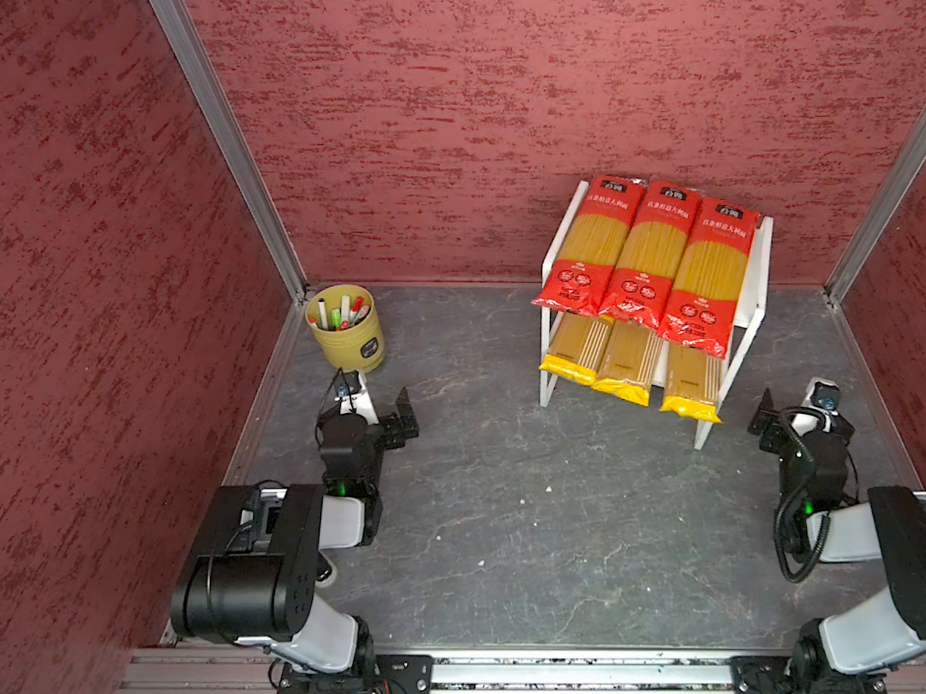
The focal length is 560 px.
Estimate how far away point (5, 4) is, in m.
0.585
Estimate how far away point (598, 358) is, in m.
0.888
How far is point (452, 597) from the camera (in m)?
0.826
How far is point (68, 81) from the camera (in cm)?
66.4
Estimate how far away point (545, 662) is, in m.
0.788
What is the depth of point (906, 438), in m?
1.058
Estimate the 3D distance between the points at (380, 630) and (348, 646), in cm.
17.3
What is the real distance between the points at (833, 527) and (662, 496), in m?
0.323
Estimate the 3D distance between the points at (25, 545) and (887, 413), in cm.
132.6
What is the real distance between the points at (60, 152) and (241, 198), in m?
0.396
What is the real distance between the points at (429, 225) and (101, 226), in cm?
54.8
